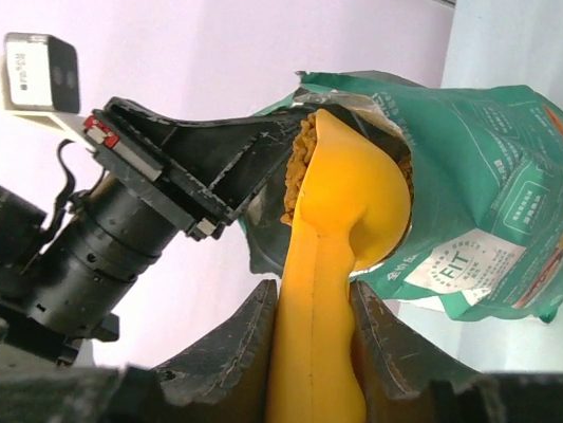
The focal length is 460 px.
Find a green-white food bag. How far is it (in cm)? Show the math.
Position in the image: (489, 255)
Endpoints: (419, 298), (433, 89)
Size in the image = √((433 − 419)² + (298 − 89)²) = 209 px
Actual size ≈ 13.5 cm
Depth = focal length × actual size / size in the image = 460 × 13.5 / 209 = 29.7 cm
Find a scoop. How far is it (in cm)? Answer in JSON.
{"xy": [352, 207], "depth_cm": 16.5}
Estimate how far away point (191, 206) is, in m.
0.275
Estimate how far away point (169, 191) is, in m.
0.267
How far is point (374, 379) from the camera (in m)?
0.082
